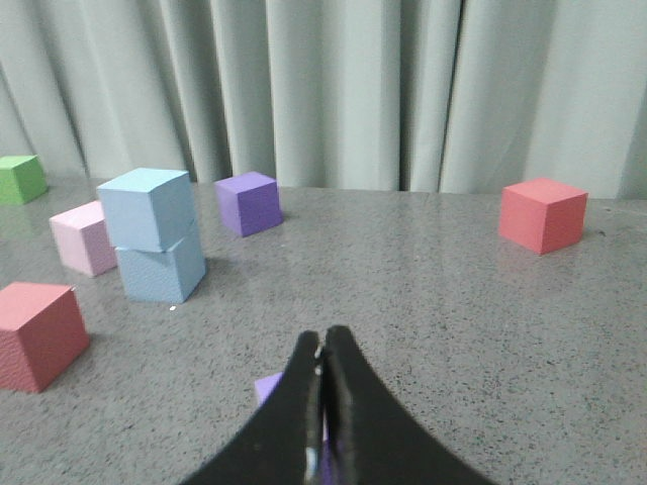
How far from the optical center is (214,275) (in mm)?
545

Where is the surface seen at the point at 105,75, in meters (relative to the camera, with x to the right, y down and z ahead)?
(-0.340, -0.246, 0.794)

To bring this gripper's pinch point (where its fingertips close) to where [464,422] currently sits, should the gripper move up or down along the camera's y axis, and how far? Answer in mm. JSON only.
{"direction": "down", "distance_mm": 98}

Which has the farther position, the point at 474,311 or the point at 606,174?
the point at 606,174

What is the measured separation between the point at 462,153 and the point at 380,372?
407 millimetres

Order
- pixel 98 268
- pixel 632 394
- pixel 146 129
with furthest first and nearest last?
1. pixel 146 129
2. pixel 98 268
3. pixel 632 394

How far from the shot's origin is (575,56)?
0.639m

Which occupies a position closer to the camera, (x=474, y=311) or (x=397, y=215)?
(x=474, y=311)

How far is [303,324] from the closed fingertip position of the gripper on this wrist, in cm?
34.0

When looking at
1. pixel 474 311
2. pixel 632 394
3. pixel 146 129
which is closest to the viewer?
pixel 632 394

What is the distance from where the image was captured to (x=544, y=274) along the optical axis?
0.504m

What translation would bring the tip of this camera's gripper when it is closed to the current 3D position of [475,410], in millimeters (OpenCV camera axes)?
(105, 93, 232)

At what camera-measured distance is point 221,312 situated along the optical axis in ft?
1.571

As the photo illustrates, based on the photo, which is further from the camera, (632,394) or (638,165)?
(638,165)

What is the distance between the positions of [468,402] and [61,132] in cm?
80.3

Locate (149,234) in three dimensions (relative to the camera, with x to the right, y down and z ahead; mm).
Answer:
(-159, 4, 464)

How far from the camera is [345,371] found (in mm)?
91

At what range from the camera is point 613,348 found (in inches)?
15.69

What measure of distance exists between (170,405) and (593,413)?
298 mm

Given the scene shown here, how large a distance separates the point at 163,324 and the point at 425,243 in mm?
302

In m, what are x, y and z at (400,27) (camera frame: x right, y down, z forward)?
(0.108, -0.272, 0.671)

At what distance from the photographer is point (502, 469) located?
0.306 m

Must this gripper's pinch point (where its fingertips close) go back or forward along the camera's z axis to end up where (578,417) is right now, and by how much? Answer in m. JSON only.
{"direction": "forward", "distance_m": 0.221}

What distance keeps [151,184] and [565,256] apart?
0.430m

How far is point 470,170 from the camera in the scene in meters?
0.708

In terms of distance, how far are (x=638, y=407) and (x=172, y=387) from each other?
335mm

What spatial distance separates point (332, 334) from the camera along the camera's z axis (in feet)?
0.358
